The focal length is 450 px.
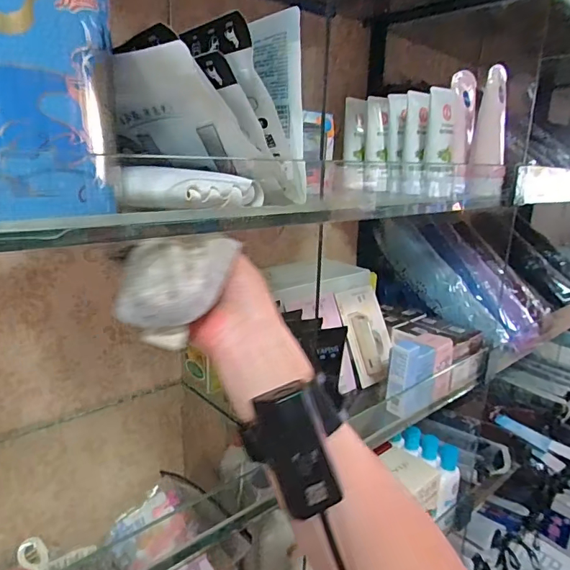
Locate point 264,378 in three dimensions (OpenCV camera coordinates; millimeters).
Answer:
(-13, 60, 287)

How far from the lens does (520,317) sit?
0.75 metres

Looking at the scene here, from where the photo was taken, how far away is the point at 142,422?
1.919 feet

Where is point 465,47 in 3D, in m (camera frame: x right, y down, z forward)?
(0.263, -0.347, 0.655)

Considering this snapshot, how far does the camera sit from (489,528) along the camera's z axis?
2.871 ft

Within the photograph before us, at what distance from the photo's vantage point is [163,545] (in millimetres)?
537

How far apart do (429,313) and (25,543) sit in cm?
61.3

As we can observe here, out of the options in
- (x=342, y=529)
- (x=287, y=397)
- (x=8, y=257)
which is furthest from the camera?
(x=8, y=257)

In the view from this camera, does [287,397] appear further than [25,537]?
No

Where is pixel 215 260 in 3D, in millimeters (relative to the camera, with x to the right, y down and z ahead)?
(-45, -16, 293)

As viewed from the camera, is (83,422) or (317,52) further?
(317,52)

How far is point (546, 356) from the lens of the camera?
103.6 centimetres

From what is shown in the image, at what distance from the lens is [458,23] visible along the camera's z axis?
2.109ft

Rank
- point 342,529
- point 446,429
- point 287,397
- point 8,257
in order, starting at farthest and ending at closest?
point 446,429
point 8,257
point 342,529
point 287,397

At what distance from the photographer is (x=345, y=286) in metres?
0.62

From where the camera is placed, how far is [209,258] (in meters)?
0.29

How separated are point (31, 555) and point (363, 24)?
81.6 cm

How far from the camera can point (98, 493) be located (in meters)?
0.57

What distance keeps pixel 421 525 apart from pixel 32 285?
1.372ft

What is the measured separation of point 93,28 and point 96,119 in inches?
1.86

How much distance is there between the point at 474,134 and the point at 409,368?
0.31 meters

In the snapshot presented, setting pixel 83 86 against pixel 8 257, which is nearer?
pixel 83 86

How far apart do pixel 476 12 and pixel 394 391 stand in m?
0.52
